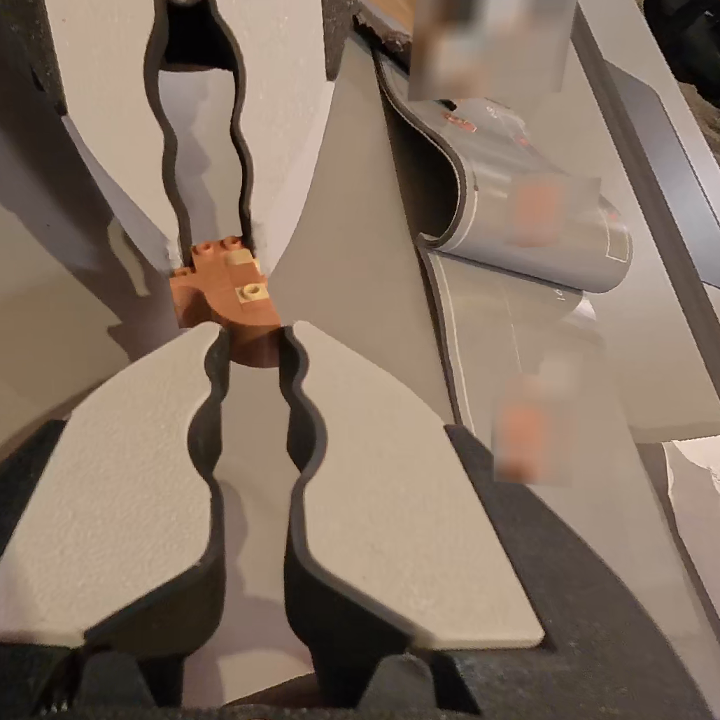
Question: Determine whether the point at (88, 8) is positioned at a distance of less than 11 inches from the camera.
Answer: Yep.

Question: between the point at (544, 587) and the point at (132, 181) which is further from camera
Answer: The point at (132, 181).

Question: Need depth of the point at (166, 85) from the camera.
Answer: About 9.7 inches.

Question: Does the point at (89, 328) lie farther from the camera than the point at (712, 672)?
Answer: Nope.

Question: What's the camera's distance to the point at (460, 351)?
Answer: About 11.1 inches.

